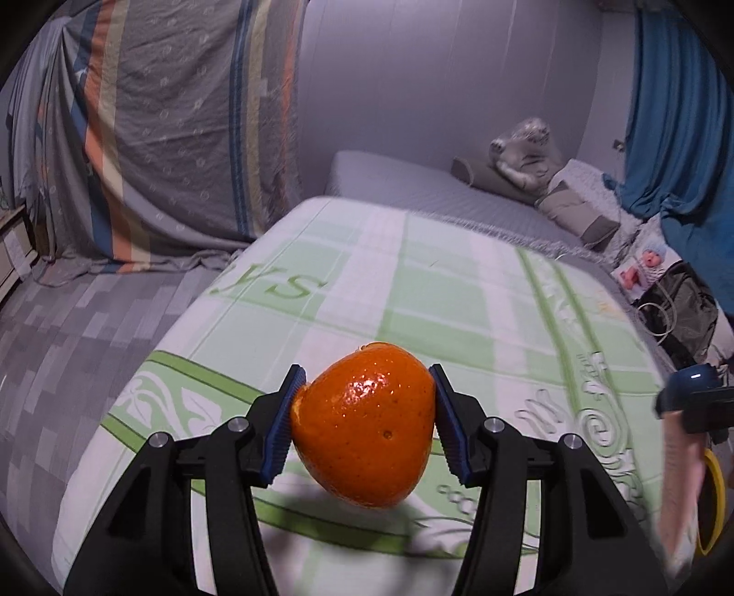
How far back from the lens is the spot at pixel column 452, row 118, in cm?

Approximately 150.3 cm.

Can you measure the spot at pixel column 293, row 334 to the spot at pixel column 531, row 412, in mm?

Straight line: 238 mm.

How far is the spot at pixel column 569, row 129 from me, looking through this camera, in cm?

154.8 cm, roughly.

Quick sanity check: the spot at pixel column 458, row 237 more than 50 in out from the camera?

no

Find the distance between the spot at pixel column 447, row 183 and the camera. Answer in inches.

Maybe 56.3 in.

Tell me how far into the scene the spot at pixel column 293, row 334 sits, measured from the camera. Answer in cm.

Somewhere near 25.1 cm.

